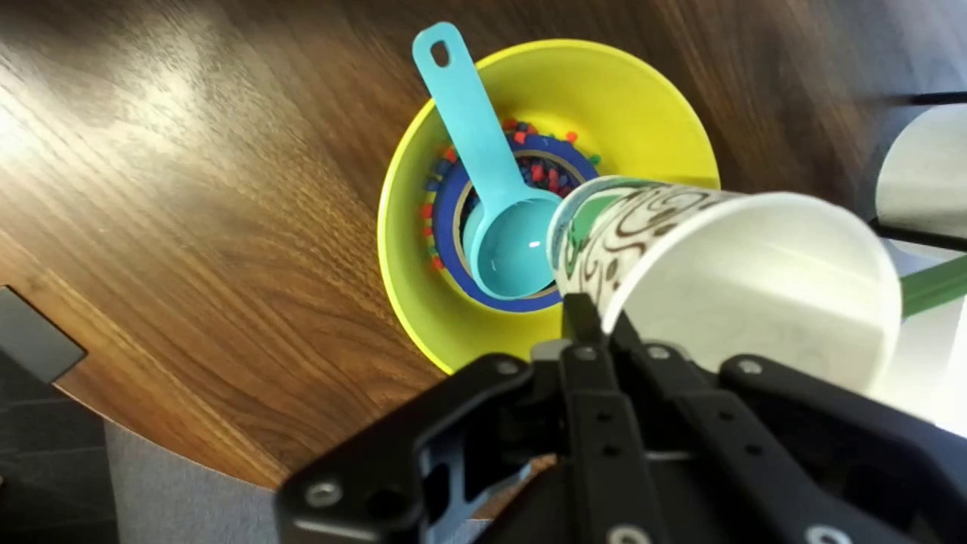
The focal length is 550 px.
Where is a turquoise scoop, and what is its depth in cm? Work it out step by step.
Position in the image: (514, 245)
Edges: (465, 43), (531, 294)
Size in pixels = √((531 − 465)² + (294 − 43)²) = 260 px
Real size ≈ 13.2 cm
Depth = focal length × real size ÷ size in pixels = 550 × 13.2 ÷ 260 = 27.9 cm
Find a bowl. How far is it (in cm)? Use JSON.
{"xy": [637, 112], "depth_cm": 29.0}
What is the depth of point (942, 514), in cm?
8.8
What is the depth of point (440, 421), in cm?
10.2
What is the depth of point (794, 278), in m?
0.19
